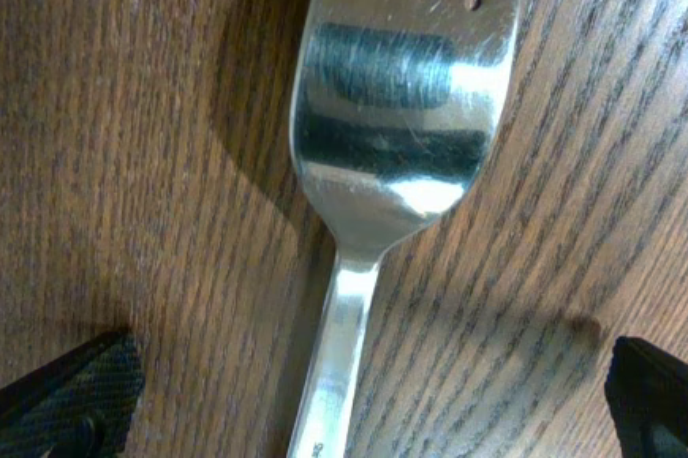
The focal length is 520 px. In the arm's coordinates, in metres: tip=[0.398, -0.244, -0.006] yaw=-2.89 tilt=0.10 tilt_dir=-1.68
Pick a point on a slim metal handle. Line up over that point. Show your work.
Slim metal handle: at (329, 392)
Going straight down, the gripper lands at: (367, 360)
Gap right in the image ≈ -0.008 m
Gap up in the image ≈ -0.005 m
Image right, in the arm's axes = (cos(yaw), sin(yaw)) = (cos(-2.89), sin(-2.89)) = (-0.969, -0.249)
Image up, in the arm's axes = (-sin(yaw), cos(yaw)) = (0.249, -0.969)
Move = gap right * image right + gap up * image up = -0.008 * (-0.969, -0.249) + (-0.005) * (0.249, -0.969) = (0.007, 0.007) m
Goal = tip + move = (0.398, -0.244) + (0.007, 0.007) = (0.405, -0.237) m
Length of the move = sqrt(0.007^2 + 0.007^2) = 0.010 m
Lined up before moving (within 0.02 m)? 0.010 < 0.02, so yes
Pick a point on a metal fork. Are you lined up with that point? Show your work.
Metal fork: at (407, 56)
Going straight down, the gripper lands at: (367, 360)
Gap right in the image ≈ 0.004 m
Gap up in the image ≈ 0.057 m
Image right, in the arm's axes = (cos(yaw), sin(yaw)) = (cos(-2.89), sin(-2.89)) = (-0.969, -0.249)
Image up, in the arm's axes = (-sin(yaw), cos(yaw)) = (0.249, -0.969)
Move = gap right * image right + gap up * image up = 0.004 * (-0.969, -0.249) + 0.057 * (0.249, -0.969) = (0.010, -0.056) m
Goal = tip + move = (0.398, -0.244) + (0.010, -0.056) = (0.408, -0.300) m
Length of the move = sqrt(0.010^2 + (-0.056)^2) = 0.057 m
Lined up (within 0.02 m)? 0.057 >= 0.02, so no
